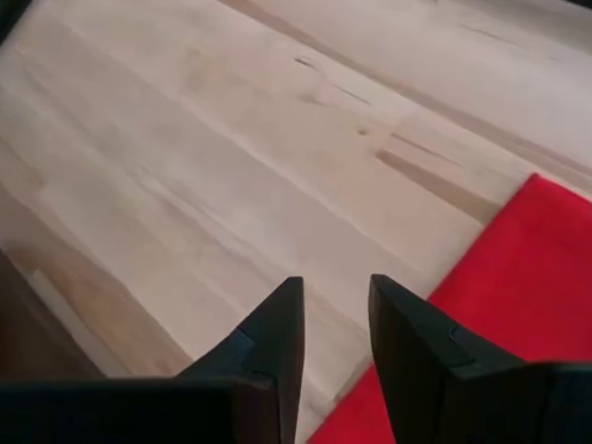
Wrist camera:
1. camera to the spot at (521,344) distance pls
about 20.2 centimetres
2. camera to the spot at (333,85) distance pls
about 28.4 centimetres
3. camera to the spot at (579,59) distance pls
about 23.1 centimetres
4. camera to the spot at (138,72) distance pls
about 35.6 centimetres
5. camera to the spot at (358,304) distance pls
about 24.0 centimetres
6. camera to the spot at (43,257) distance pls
about 33.6 centimetres
